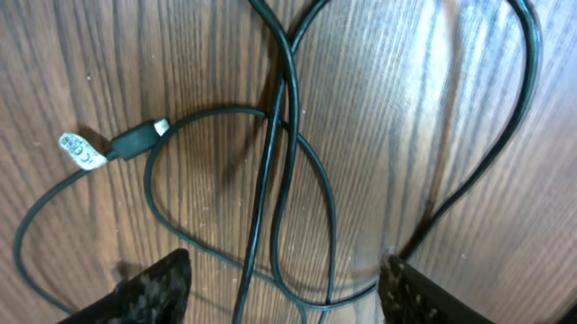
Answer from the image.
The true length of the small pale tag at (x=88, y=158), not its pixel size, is two centimetres.
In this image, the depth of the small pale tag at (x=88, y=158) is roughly fourteen centimetres.
